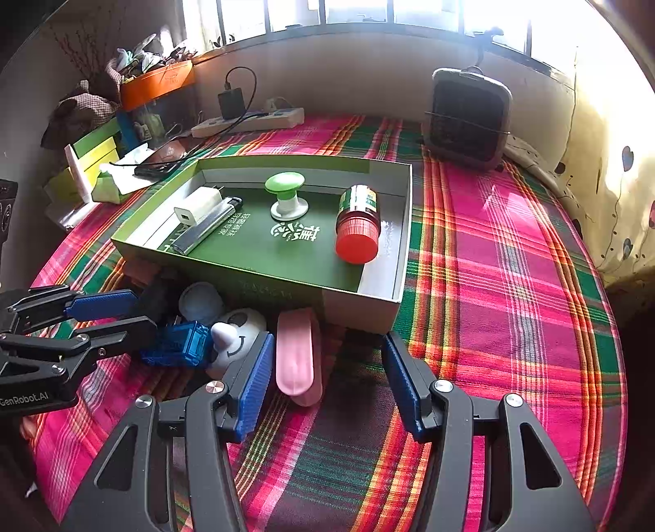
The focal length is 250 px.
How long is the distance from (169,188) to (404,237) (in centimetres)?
24.1

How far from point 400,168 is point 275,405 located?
0.673 ft

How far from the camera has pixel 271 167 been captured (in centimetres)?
24.0

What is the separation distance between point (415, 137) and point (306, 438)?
432 millimetres

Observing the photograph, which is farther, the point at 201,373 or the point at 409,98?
the point at 409,98

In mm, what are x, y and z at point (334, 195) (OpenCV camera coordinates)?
(8, -75, 231)

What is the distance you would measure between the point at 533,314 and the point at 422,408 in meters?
0.14

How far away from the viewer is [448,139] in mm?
271

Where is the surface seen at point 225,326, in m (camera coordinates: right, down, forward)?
(-0.051, 0.027, 0.119)

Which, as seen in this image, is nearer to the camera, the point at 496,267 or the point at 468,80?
the point at 496,267

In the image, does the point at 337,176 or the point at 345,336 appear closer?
the point at 345,336

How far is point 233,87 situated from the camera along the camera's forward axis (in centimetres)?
47.7

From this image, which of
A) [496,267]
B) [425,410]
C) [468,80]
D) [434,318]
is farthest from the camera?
[468,80]

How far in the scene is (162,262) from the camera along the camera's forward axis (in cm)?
15.3

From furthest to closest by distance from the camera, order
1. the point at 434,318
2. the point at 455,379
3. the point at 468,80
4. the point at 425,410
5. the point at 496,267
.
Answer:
the point at 468,80
the point at 496,267
the point at 434,318
the point at 455,379
the point at 425,410

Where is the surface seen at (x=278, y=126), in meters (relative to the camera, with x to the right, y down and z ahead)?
(-0.089, -0.277, 0.408)

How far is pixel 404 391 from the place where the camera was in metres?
0.08

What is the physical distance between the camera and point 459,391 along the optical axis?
0.07 metres

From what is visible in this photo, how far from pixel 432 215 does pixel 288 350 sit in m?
0.17

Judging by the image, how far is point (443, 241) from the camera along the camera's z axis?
0.614 feet

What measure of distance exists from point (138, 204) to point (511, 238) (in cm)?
45.9

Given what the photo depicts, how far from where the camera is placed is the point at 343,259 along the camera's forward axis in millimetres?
167

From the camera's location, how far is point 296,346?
115mm
